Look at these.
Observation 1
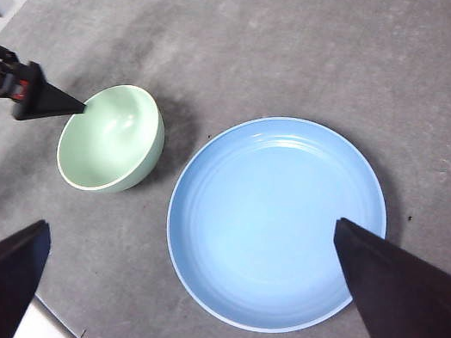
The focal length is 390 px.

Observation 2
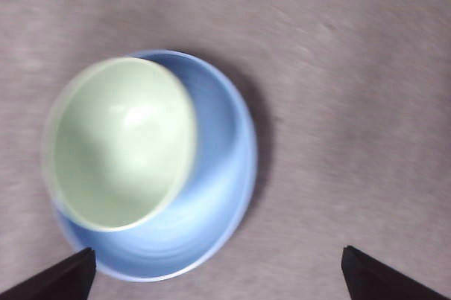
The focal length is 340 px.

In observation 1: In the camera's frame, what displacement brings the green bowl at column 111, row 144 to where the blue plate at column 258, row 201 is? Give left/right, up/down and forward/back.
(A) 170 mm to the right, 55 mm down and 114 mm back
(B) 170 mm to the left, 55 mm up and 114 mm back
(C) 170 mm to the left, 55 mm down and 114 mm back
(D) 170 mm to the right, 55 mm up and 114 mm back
(A)
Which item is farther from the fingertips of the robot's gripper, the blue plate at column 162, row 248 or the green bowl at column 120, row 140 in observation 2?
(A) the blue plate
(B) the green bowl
(B)
